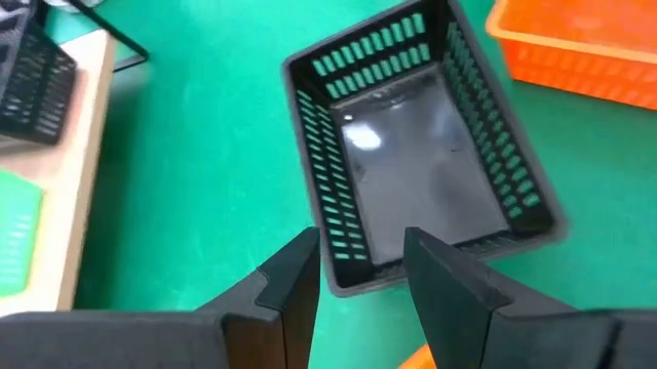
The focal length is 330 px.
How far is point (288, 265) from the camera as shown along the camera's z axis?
77 millimetres

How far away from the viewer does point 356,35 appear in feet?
0.704

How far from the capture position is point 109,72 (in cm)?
31.1

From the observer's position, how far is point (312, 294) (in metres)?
0.090

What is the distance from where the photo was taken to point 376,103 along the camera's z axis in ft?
0.813

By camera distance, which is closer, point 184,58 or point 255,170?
point 255,170

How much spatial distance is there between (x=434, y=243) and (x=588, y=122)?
0.570 ft

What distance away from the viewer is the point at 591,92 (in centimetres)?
19.0

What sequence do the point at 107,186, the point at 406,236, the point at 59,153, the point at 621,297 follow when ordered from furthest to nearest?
the point at 107,186 > the point at 59,153 > the point at 621,297 > the point at 406,236

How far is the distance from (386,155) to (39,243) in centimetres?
28.6

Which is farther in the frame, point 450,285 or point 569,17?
point 569,17

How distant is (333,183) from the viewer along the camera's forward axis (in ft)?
0.697

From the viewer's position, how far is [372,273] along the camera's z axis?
0.676 feet

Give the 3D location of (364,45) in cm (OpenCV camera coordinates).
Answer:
(2.2, -9.6, 22.3)

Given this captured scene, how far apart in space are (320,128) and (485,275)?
0.176 metres

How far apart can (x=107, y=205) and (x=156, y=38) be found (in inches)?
7.43

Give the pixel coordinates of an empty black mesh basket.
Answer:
[416,138]

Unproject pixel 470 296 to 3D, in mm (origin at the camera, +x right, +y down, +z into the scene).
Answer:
(27, 21, 64)
